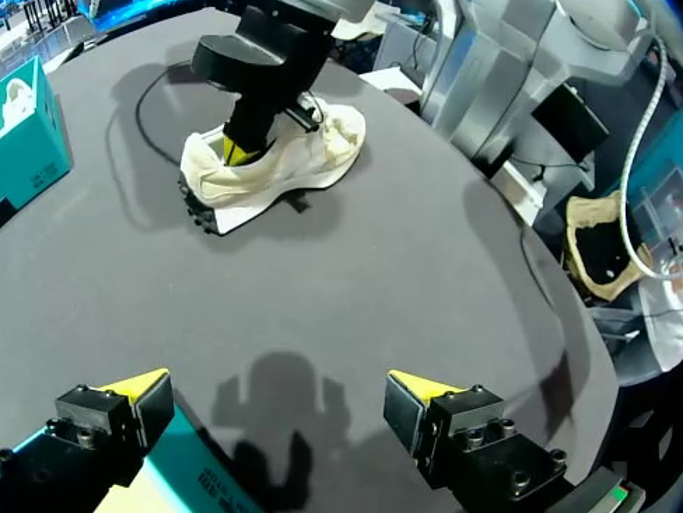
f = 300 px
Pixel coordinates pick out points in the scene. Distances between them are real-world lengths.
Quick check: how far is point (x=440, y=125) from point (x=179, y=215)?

78.5 centimetres

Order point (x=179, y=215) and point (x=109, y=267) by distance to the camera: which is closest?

Point (x=109, y=267)

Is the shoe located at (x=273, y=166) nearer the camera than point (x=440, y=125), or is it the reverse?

The shoe located at (x=273, y=166)

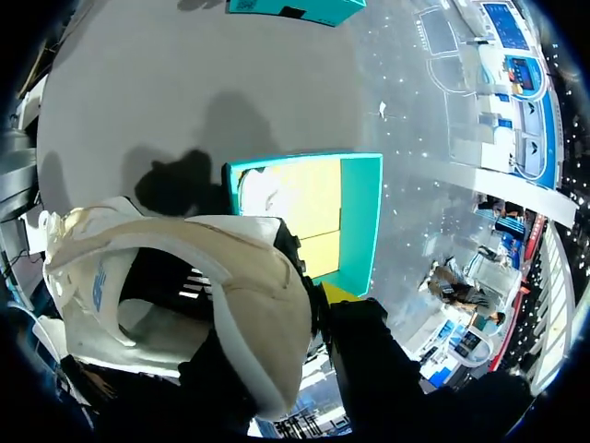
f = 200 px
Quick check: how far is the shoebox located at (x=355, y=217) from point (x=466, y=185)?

110.8 centimetres

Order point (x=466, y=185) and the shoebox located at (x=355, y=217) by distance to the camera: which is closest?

The shoebox located at (x=355, y=217)

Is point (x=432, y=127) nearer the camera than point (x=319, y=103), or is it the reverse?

Point (x=319, y=103)

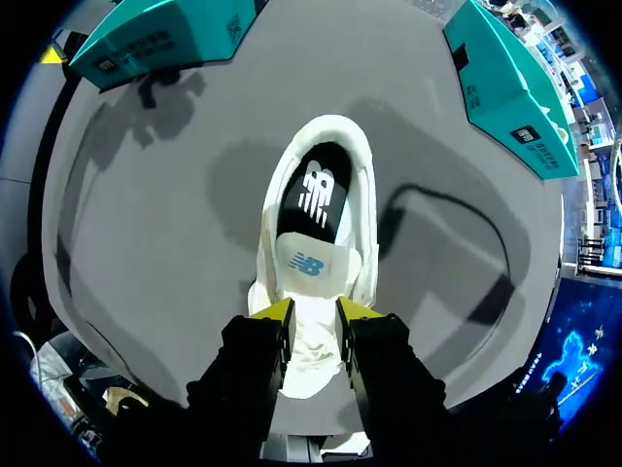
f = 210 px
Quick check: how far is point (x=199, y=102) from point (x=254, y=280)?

24.9 centimetres

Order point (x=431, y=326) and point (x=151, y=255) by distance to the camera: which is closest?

Point (x=151, y=255)

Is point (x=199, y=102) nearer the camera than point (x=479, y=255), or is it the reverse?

Point (x=199, y=102)

